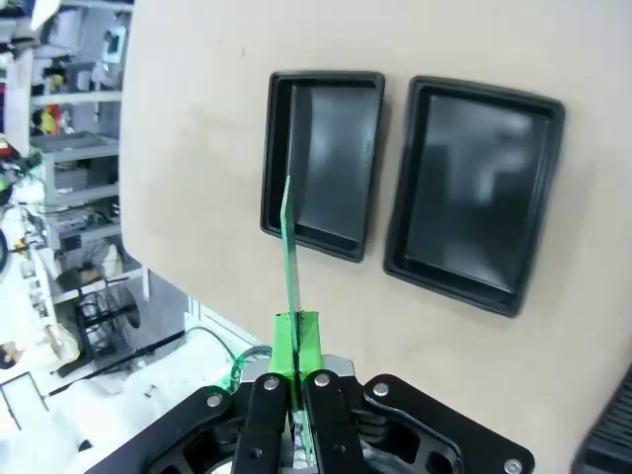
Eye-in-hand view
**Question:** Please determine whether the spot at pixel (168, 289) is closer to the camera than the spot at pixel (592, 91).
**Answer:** no

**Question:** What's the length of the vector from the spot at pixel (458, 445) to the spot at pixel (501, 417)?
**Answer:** approximately 0.337 m

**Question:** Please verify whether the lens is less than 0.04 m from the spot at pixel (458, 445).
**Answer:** no

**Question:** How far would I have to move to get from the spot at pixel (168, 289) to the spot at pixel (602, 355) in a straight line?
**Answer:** approximately 2.481 m

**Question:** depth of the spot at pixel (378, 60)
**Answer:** approximately 0.327 m

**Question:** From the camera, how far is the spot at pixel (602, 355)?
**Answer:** approximately 0.255 m

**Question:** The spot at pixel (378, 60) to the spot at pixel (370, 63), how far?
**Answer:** approximately 0.009 m

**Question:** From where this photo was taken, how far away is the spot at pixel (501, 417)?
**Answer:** approximately 0.330 m

